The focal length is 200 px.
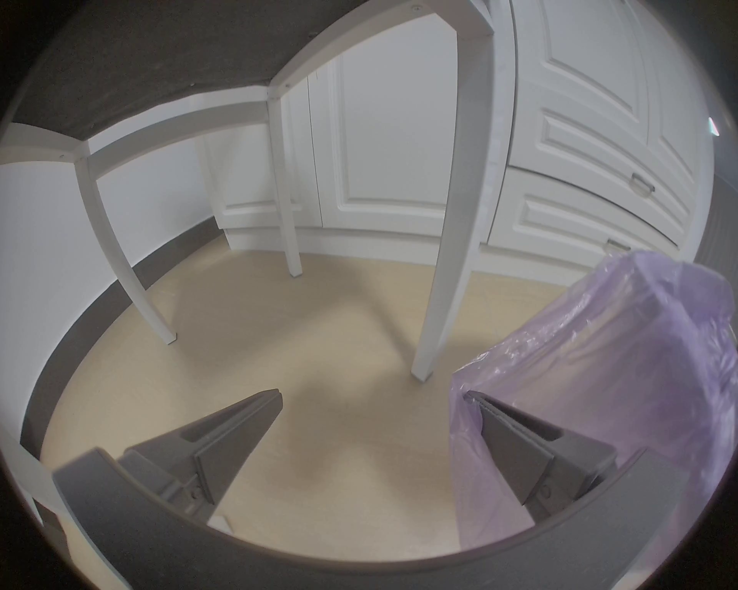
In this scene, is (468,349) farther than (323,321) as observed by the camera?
No

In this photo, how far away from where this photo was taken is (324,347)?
311mm

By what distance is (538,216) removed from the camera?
33.8 cm

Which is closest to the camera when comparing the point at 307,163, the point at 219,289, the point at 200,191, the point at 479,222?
the point at 479,222

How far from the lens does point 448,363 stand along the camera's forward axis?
282mm

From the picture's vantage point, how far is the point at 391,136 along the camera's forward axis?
0.32m

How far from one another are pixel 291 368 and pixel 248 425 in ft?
0.77

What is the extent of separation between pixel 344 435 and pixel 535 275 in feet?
1.86

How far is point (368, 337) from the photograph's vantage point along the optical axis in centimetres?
32.5

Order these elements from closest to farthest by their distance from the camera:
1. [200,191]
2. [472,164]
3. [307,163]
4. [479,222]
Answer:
[472,164] → [479,222] → [307,163] → [200,191]

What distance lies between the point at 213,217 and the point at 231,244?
265mm

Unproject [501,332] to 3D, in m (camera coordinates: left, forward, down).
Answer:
(-0.247, 0.324, 0.067)

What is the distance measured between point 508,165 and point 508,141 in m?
0.05

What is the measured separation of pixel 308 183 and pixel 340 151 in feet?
0.35

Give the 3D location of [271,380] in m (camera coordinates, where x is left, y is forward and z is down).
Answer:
(0.143, 0.262, 0.125)

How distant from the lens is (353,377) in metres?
0.27

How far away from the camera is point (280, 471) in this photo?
0.556ft

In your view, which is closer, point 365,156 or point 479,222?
point 479,222

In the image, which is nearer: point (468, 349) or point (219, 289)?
point (468, 349)

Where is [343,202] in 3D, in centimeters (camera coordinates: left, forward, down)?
(5.9, 43.5, -21.7)

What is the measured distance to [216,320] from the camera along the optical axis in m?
0.35

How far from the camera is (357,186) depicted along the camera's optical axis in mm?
403

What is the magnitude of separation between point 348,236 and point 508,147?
40.8 cm
